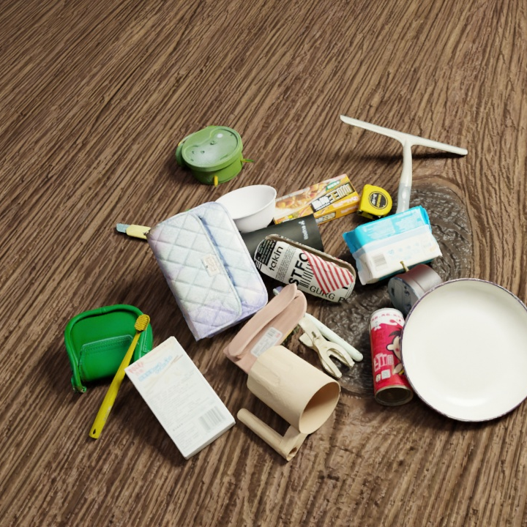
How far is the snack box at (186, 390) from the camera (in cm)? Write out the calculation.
Edges: (148, 352), (212, 442)
Real size ≈ 15.7 cm
Size in pixels = sqrt((212 - 148)^2 + (442 - 352)^2) = 110 px
Focal length ≈ 670 px
Depth = focal length * real size / size in pixels = 670 * 15.7 / 110 = 95.6 cm
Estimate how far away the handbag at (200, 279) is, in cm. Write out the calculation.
Edges: (181, 212), (235, 324)
Real size ≈ 19.2 cm
Size in pixels = sqrt((235 - 181)^2 + (324 - 212)^2) = 124 px
Depth = focal length * real size / size in pixels = 670 * 19.2 / 124 = 103.7 cm
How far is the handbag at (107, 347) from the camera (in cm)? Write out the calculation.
Edges: (70, 365), (150, 324)
Real size ≈ 13.7 cm
Size in pixels = sqrt((150 - 70)^2 + (365 - 324)^2) = 90 px
Depth = focal length * real size / size in pixels = 670 * 13.7 / 90 = 102.0 cm
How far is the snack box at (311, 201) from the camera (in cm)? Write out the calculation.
Edges: (273, 220), (356, 191)
Real size ≈ 15.5 cm
Size in pixels = sqrt((356 - 273)^2 + (220 - 191)^2) = 88 px
Depth = focal length * real size / size in pixels = 670 * 15.5 / 88 = 118.0 cm
